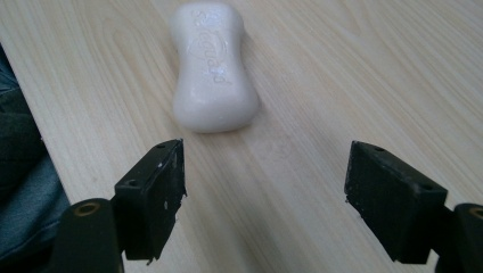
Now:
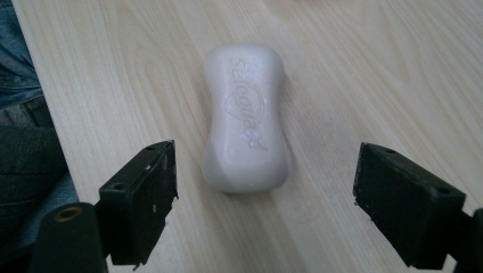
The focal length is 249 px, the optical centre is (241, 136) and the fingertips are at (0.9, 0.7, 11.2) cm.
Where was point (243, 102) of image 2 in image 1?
[206, 46]
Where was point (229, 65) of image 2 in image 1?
[191, 16]
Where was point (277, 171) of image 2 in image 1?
[243, 102]
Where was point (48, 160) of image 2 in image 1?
[20, 147]
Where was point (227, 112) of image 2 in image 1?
[191, 55]
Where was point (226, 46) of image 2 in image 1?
[187, 2]
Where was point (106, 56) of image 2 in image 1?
[74, 29]
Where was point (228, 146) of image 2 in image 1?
[194, 82]
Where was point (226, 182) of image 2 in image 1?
[195, 117]
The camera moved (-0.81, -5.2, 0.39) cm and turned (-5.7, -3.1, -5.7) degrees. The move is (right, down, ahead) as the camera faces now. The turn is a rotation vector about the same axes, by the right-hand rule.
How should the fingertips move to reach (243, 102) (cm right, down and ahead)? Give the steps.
Same point in image 1: (206, 46)
Lens distortion: small
Without the rotation = (206, 46) rotated by (5.7, 3.1, 5.7) degrees = (229, 15)
Disparity in y = 15 - 102 = -87 px
Pixels from centre = 15 - 136 = -121 px
Depth = (focal length * move down - pixels from centre * move ahead) / disparity = (249 * (-5.2) - (-121) * 0.39) / (-87) = (-1294.8 - (-47.19)) / (-87) = -1247.61 / (-87) = 14.3 cm
Right of the camera = (x - centre x) * depth / focal length = (243 - 241) * 14.3 / 249 = 0.1 cm
Down from the camera = (y - centre y) * depth / focal length = (102 - 136) * 14.3 / 249 = -2.0 cm
Offset = (right, down, depth) - fingertips = (0.1, -2.0, 14.3) - (0.9, 0.7, 11.2) = (-0.8, -2.7, 3.1) cm
Is that point where the fingertips would close? no
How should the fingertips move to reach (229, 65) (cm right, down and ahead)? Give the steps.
Same point in image 1: (191, 16)
Lens distortion: small
Without the rotation = (191, 16) rotated by (5.7, 3.1, 5.7) degrees = (216, -19)
Disparity in y = -19 - 65 = -84 px
Pixels from centre = -19 - 136 = -155 px
Depth = (focal length * move down - pixels from centre * move ahead) / disparity = (249 * (-5.2) - (-155) * 0.39) / (-84) = (-1294.8 - (-60.45)) / (-84) = -1234.35 / (-84) = 14.7 cm
Right of the camera = (x - centre x) * depth / focal length = (229 - 241) * 14.7 / 249 = -0.7 cm
Down from the camera = (y - centre y) * depth / focal length = (65 - 136) * 14.7 / 249 = -4.2 cm
Offset = (right, down, depth) - fingertips = (-0.7, -4.2, 14.7) - (0.9, 0.7, 11.2) = (-1.6, -4.9, 3.5) cm
Is that point where the fingertips would close? no
